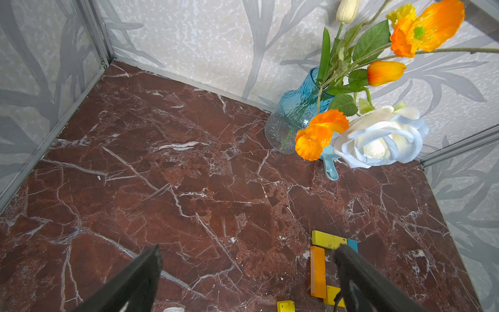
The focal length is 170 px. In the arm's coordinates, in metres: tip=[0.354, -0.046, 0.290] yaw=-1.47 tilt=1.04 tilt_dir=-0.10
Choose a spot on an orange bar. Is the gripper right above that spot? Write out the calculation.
Orange bar: at (317, 256)
Spot straight below the gripper: (200, 262)
Gap right in the picture ≈ 0.251 m
Gap up in the picture ≈ 0.012 m
Picture right, in the arm's axes = (cos(yaw), sin(yaw)) = (cos(-1.47), sin(-1.47)) = (0.101, -0.995)
Picture up, in the arm's axes = (-sin(yaw), cos(yaw)) = (0.995, 0.101)
Move = gap right * picture right + gap up * picture up = 0.251 * (0.101, -0.995) + 0.012 * (0.995, 0.101) = (0.037, -0.249) m
Goal = tip + move = (0.354, -0.046) + (0.037, -0.249) = (0.391, -0.295) m
Distance to move = sqrt(0.037^2 + (-0.249)^2) = 0.252 m
Lined up (within 0.02 m)? 0.252 >= 0.02, so no
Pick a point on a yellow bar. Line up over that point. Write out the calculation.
Yellow bar: at (323, 239)
Spot straight below the gripper: (200, 262)
Gap right in the picture ≈ 0.273 m
Gap up in the picture ≈ 0.044 m
Picture right, in the arm's axes = (cos(yaw), sin(yaw)) = (cos(-1.47), sin(-1.47)) = (0.101, -0.995)
Picture up, in the arm's axes = (-sin(yaw), cos(yaw)) = (0.995, 0.101)
Move = gap right * picture right + gap up * picture up = 0.273 * (0.101, -0.995) + 0.044 * (0.995, 0.101) = (0.071, -0.267) m
Goal = tip + move = (0.354, -0.046) + (0.071, -0.267) = (0.425, -0.313) m
Distance to move = sqrt(0.071^2 + (-0.267)^2) = 0.276 m
Lined up already (within 0.02 m)? 0.276 >= 0.02, so no
